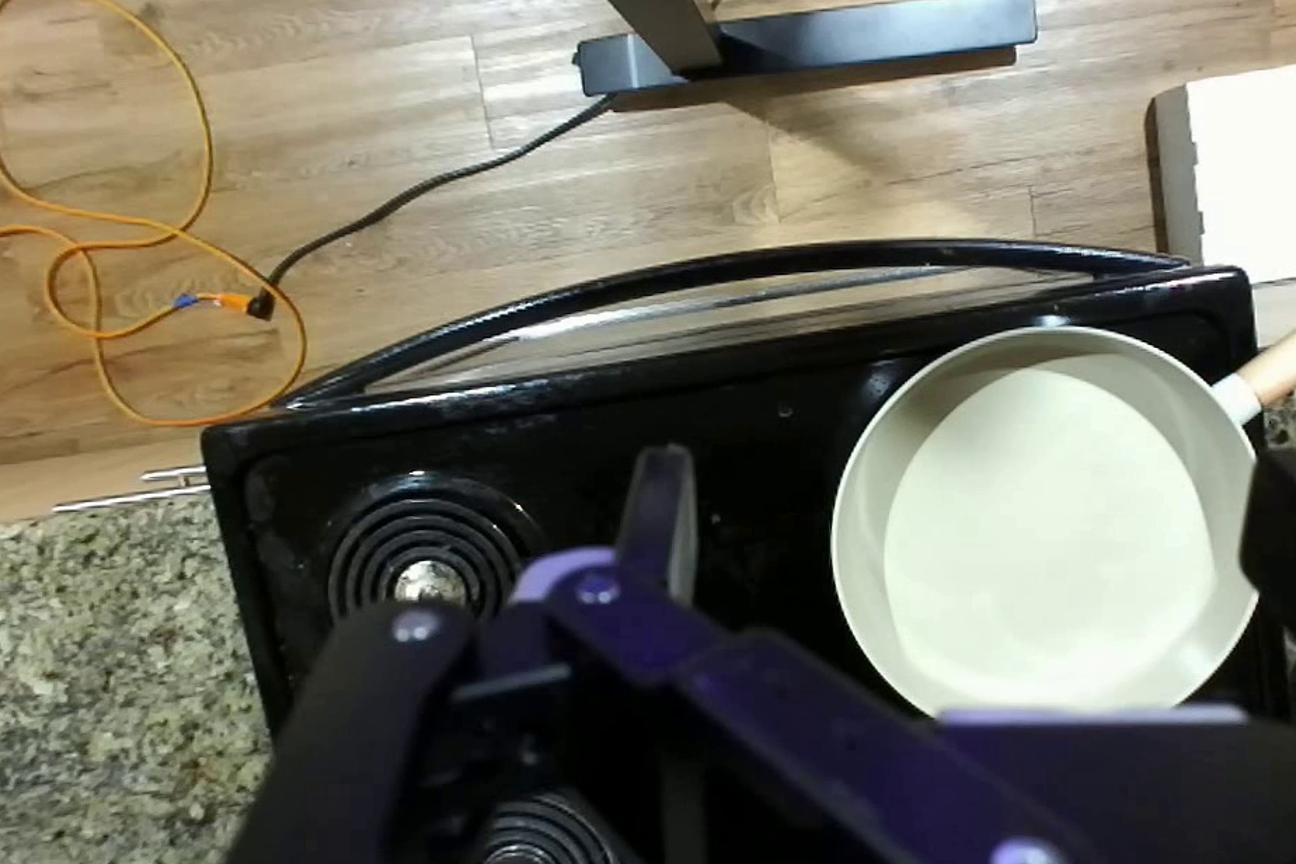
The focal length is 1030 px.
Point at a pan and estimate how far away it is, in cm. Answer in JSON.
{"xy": [1041, 585], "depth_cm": 72.8}
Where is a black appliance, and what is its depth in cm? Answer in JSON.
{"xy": [393, 494], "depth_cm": 74.2}
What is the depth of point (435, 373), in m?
0.811
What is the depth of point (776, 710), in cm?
8.9
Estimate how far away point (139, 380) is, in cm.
164.2
